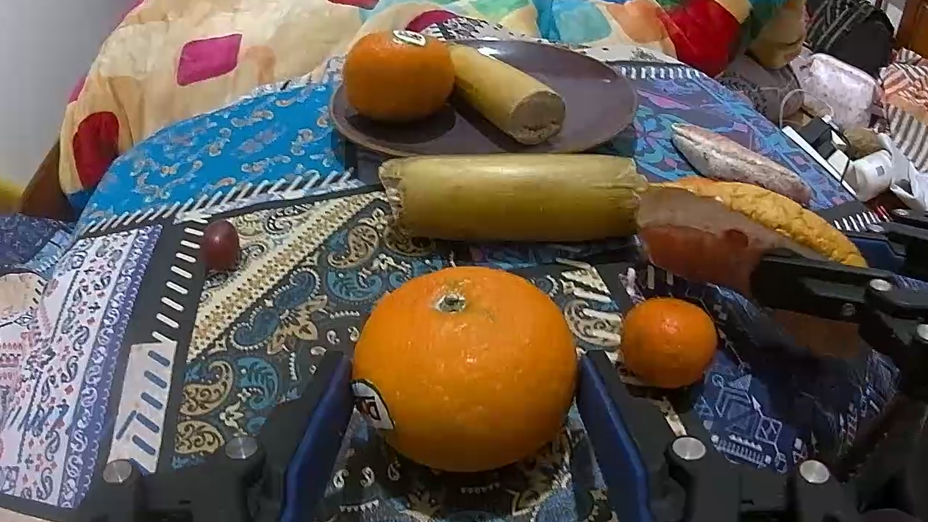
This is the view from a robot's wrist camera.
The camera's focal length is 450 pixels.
- Does the large orange near 464,366 have a width above 1 inch? Return a boolean.
- True
- In the image, to move the plate near 584,94 to the large orange near 464,366, is the direction down or up?
- Down
- In comparison to the large orange near 464,366, how is the plate near 584,94 placed relative to the camera: closer or farther?
- Farther
